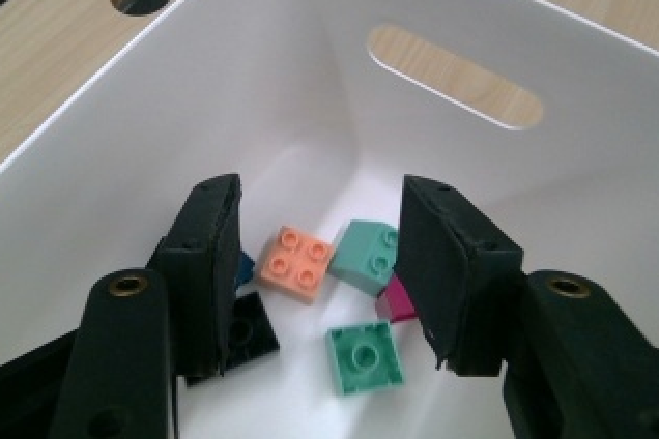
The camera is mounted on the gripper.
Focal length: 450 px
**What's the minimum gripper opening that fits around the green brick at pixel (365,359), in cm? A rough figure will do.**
Roughly 3 cm.

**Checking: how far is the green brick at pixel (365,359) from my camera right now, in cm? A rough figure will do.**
I'd estimate 22 cm.

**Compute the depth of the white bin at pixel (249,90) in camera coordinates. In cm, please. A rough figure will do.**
Approximately 23 cm.

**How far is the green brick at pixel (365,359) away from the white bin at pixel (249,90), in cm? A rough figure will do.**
Roughly 15 cm.

